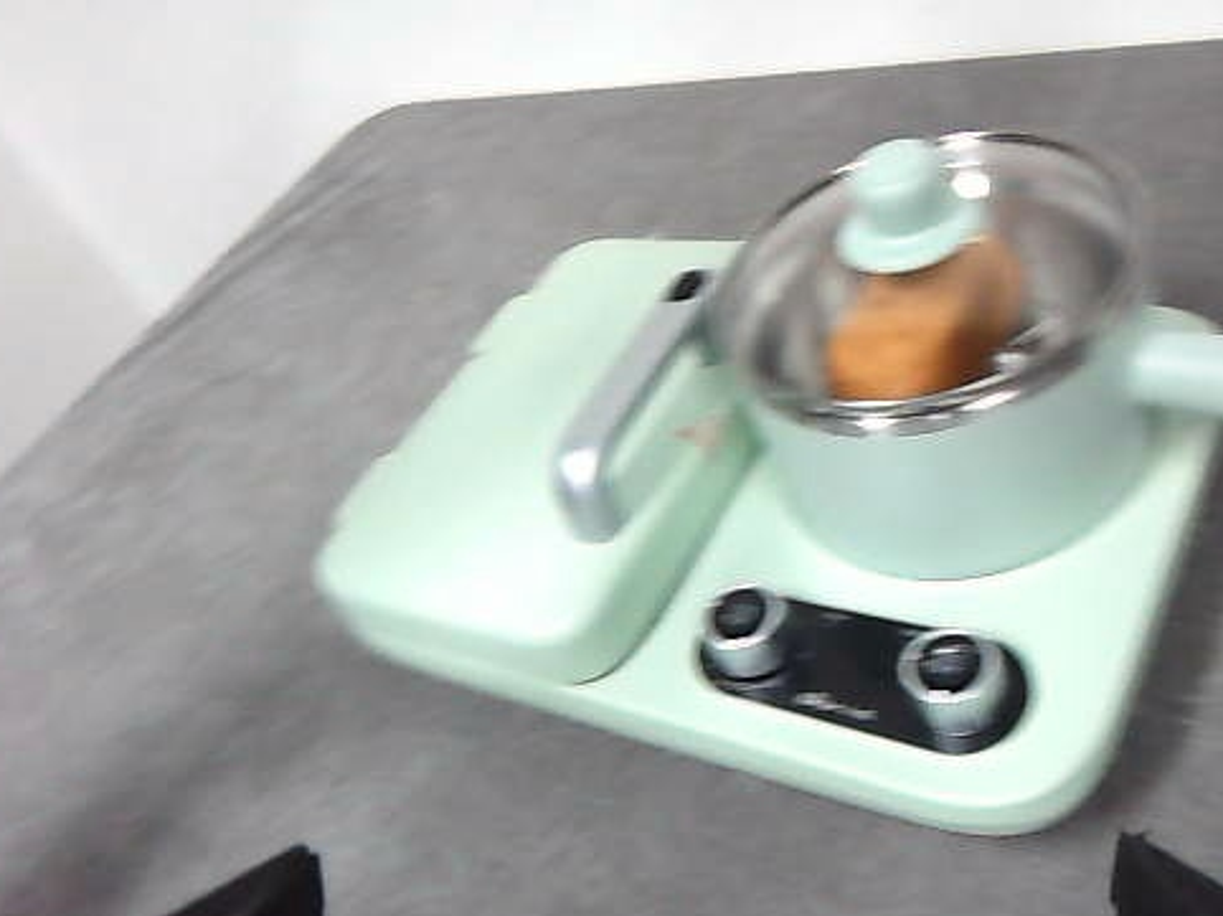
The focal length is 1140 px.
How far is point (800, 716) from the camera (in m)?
0.423
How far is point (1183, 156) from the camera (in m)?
0.642
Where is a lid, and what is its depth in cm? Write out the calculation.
Pixel: (1059, 204)
Edge pixels: (863, 157), (1002, 405)
Span in the image = √((1002 - 863)² + (405 - 157)²) = 284 px
Actual span ≈ 10.1 cm
Distance = focal length × actual span / span in the image = 1140 × 10.1 / 284 = 40.5 cm
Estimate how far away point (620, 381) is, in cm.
47.2
